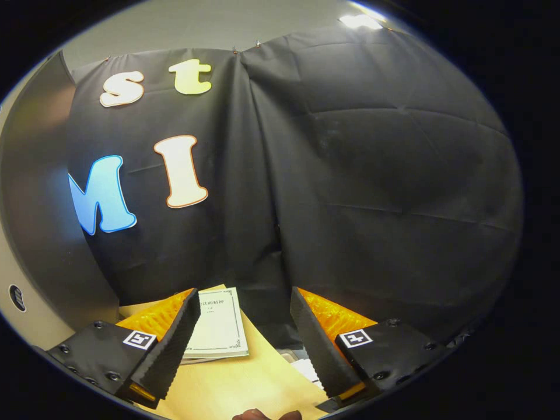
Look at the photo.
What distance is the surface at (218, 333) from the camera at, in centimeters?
About 35.2 cm from the camera.
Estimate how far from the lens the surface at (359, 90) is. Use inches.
I'd say 17.9 in.
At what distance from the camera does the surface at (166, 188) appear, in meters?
It's about 0.606 m away.
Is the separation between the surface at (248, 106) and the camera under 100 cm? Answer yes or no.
Yes
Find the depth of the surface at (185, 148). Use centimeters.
63.3 cm.
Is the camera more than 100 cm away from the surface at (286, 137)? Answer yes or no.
No
